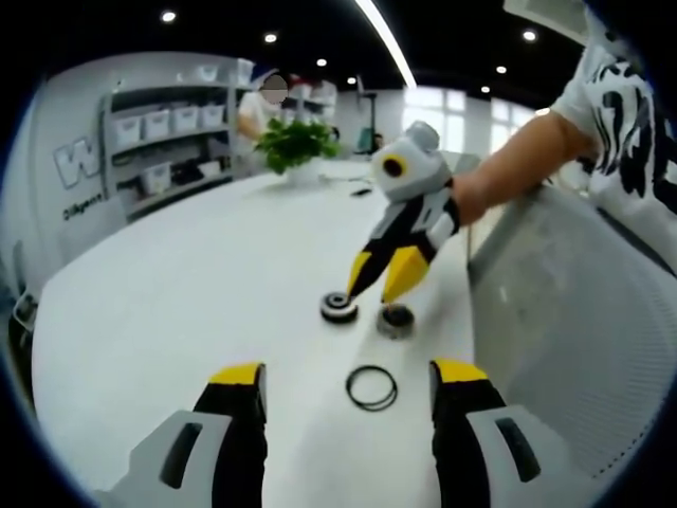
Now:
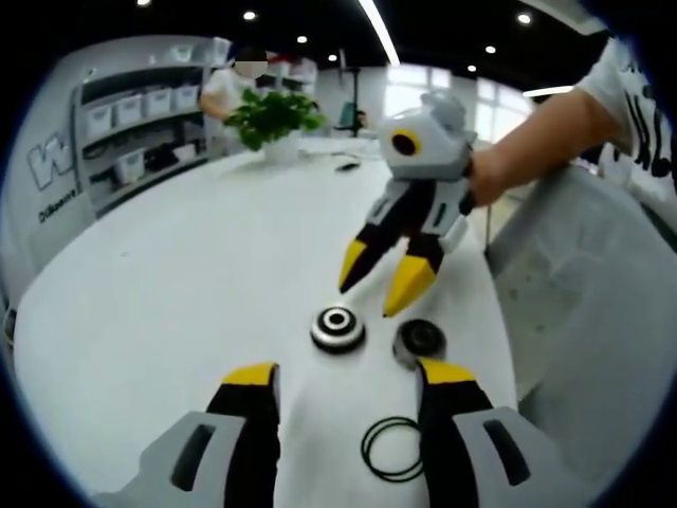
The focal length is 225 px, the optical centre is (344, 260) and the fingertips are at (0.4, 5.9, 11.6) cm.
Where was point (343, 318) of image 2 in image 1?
[342, 299]
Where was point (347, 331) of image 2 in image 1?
[344, 307]
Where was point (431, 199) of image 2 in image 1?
[420, 208]
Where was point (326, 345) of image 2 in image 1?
[329, 316]
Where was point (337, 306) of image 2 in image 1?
[339, 292]
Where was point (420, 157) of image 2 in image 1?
[406, 177]
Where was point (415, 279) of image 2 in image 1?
[406, 265]
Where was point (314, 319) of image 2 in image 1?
[322, 299]
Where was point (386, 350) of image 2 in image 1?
[372, 322]
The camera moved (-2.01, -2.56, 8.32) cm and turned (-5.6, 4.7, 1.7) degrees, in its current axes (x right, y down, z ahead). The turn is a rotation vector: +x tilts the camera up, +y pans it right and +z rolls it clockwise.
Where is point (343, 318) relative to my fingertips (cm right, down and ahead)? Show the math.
Match in image 1: (342, 299)
Lens distortion: small
Without the rotation = (342, 299) rotated by (5.6, -4.7, -1.7) degrees = (324, 277)
Disparity in y = 277 - 318 = -41 px
Pixels from centre = 277 - 260 = 17 px
Depth = (focal length · move down - pixels from centre · move ahead) / disparity = (225 · (-2.56) - 17 · 8.32) / (-41) = (-576 - 141.44) / (-41) = -717.44 / (-41) = 17.5 cm
Right of the camera = (x - centre x) · depth / focal length = (343 - 344) · 17.5 / 225 = -0.1 cm
Down from the camera = (y - centre y) · depth / focal length = (318 - 260) · 17.5 / 225 = 4.5 cm
From the fingertips = (right, down, depth) - fingertips = (-0.1, 4.5, 17.5) - (0.4, 5.9, 11.6) = (-0.5, -1.4, 5.9) cm
If I closed now, would that point be between the fingertips? no
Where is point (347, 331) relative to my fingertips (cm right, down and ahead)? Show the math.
Match in image 1: (344, 307)
Lens distortion: small
Without the rotation = (344, 307) rotated by (5.6, -4.7, -1.7) degrees = (327, 285)
Disparity in y = 285 - 331 = -46 px
Pixels from centre = 285 - 260 = 25 px
Depth = (focal length · move down - pixels from centre · move ahead) / disparity = (225 · (-2.56) - 25 · 8.32) / (-46) = (-576 - 208) / (-46) = -784 / (-46) = 17.0 cm
Right of the camera ≈ 0.3 cm
Down from the camera ≈ 5.6 cm
From the fingertips = (right, down, depth) - fingertips = (0.3, 5.6, 17.0) - (0.4, 5.9, 11.6) = (-0.1, -0.3, 5.4) cm
If I closed now, would that point be between the fingertips? no
